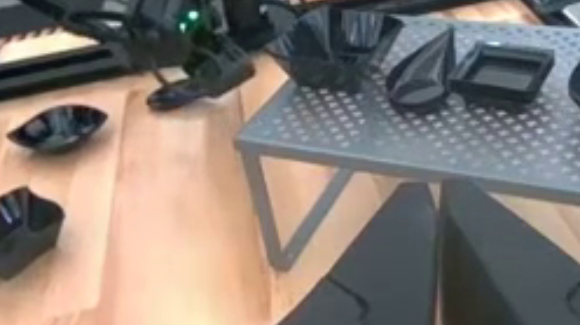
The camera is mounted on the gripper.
1. Quick check: the small glossy black square dish at <499, 78> wider than 4cm?
A) No B) Yes
B
2. What depth does the camera see the small glossy black square dish at <499, 78> at?
A) 55.2cm B) 106.0cm
A
